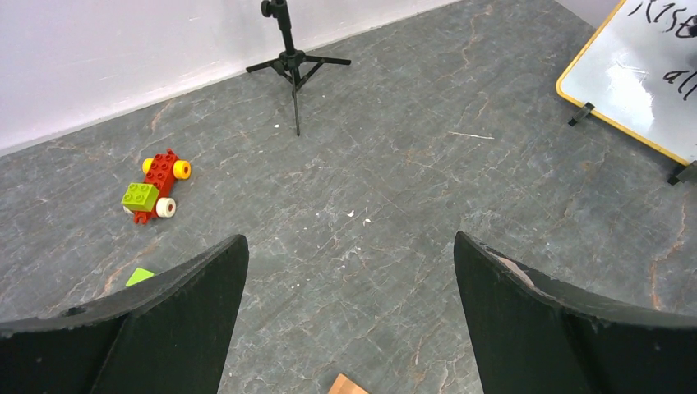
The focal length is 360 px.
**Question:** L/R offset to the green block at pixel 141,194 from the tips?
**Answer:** Left: 10.7 in

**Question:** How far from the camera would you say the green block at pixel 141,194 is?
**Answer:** 18.0 in

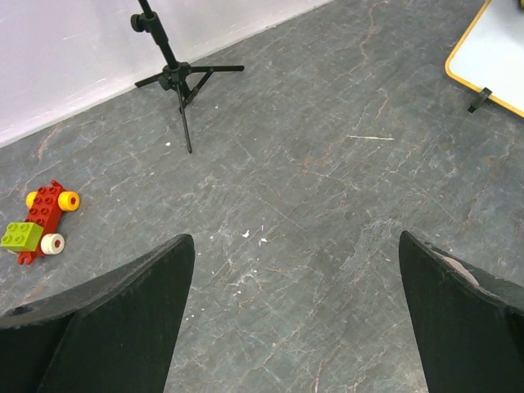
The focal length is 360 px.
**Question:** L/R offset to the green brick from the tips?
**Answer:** Left: 13.3 in

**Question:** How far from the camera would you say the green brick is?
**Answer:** 17.0 in

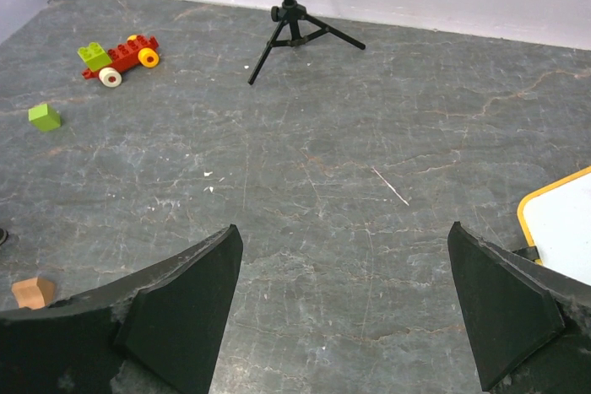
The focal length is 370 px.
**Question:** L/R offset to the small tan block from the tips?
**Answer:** Left: 12.7 in

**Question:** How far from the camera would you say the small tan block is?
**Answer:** 14.6 in

